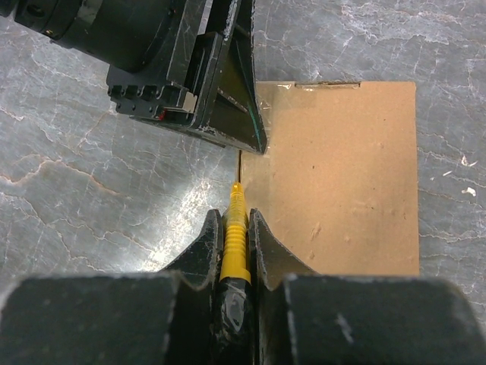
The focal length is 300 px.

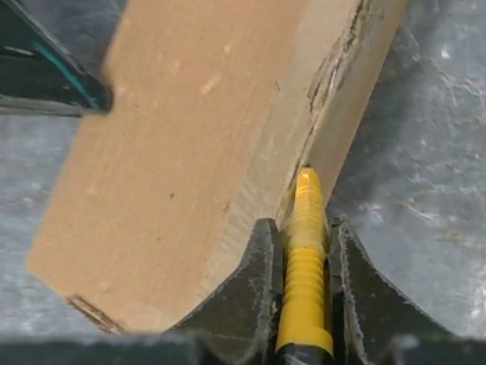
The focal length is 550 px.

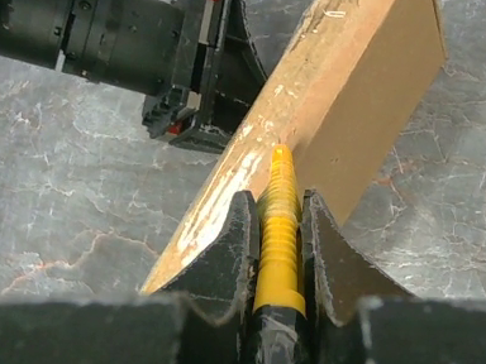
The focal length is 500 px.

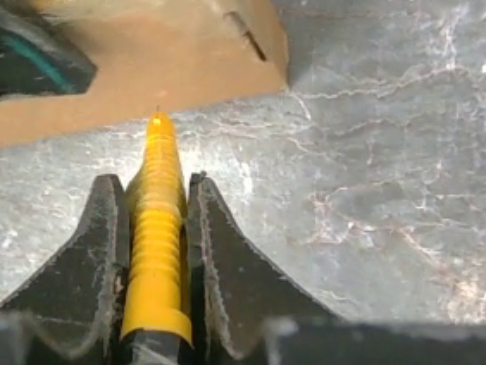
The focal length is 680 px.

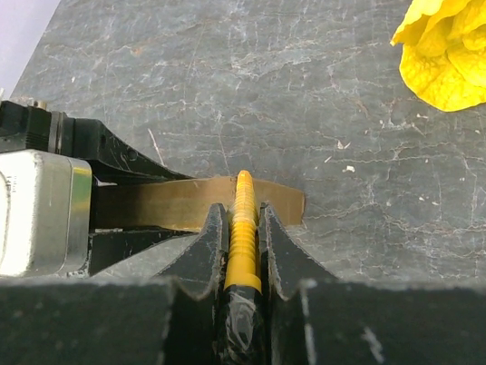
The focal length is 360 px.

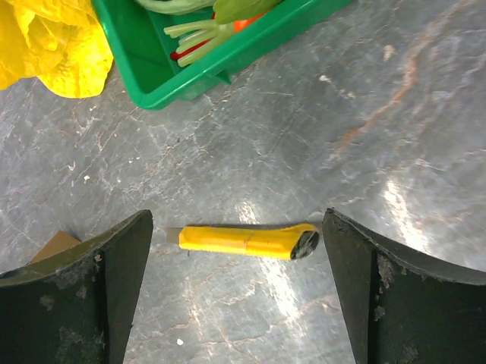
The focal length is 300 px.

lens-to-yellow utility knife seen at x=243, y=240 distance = 25.1 cm
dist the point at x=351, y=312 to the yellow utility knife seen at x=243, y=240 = 14.3 cm
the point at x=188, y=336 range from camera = 30.1 cm
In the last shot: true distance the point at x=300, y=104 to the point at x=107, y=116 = 20.0 cm
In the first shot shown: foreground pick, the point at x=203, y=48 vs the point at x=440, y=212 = the point at x=203, y=48
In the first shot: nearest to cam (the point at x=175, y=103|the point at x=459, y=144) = the point at x=175, y=103
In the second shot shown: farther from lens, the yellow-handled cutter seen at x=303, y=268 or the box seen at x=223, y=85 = the box
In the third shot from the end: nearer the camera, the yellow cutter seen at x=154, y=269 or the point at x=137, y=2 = the yellow cutter seen at x=154, y=269
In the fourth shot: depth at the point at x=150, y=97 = 28.1 cm
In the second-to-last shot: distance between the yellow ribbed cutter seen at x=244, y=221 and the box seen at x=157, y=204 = 12.8 cm
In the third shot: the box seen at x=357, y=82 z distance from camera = 21.1 cm
